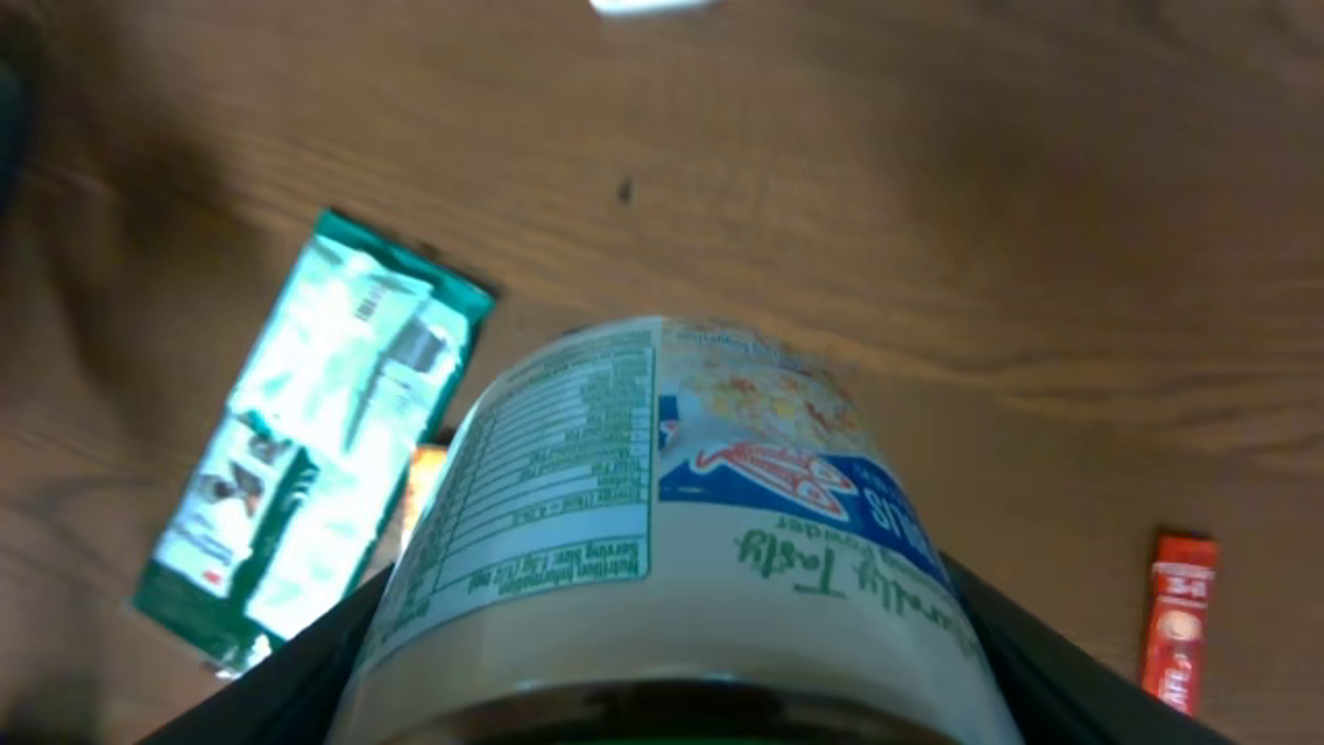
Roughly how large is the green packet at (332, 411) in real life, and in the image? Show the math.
Physical span ≈ 30.0 cm
Edges: (209, 655), (413, 253)
Apparent span = sqrt((413 - 209)^2 + (655 - 253)^2) = 451 px
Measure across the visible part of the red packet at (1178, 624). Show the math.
Physical span ≈ 3.0 cm
Edges: (1151, 621), (1204, 628)
Apparent span = sqrt((1204 - 1151)^2 + (628 - 621)^2) = 53 px
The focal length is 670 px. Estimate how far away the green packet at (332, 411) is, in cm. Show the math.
Depth = focal length * physical span / apparent span = 670 * 30.0 / 451 = 44.6 cm
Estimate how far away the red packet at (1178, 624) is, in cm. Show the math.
Depth = focal length * physical span / apparent span = 670 * 3.0 / 53 = 37.9 cm
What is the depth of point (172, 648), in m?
0.450
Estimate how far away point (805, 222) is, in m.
0.430
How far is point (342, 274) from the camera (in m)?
0.419
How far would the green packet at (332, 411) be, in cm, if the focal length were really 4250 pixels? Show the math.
Depth = focal length * physical span / apparent span = 4250 * 30.0 / 451 = 282.7 cm
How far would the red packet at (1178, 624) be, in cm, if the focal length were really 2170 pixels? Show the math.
Depth = focal length * physical span / apparent span = 2170 * 3.0 / 53 = 122.8 cm
